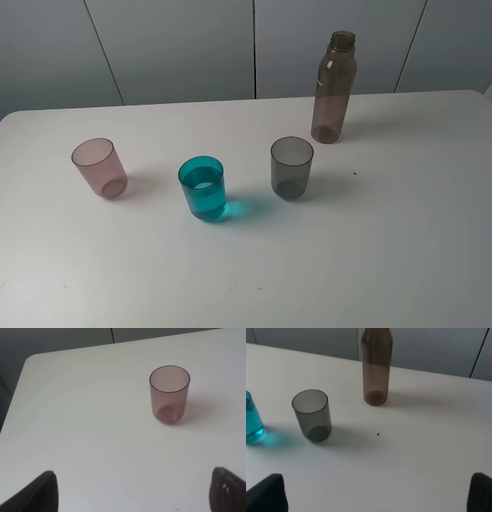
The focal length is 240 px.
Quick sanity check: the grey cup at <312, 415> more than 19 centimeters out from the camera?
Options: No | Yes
Yes
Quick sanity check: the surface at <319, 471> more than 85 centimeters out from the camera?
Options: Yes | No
No
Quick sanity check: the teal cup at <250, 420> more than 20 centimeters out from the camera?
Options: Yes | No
Yes
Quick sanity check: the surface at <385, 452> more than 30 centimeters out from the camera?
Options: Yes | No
Yes
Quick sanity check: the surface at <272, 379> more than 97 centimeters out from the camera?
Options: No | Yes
No
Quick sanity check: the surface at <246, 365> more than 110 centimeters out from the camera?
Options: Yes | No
No
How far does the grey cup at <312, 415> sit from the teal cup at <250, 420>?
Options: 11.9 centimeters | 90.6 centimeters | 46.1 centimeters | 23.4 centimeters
11.9 centimeters
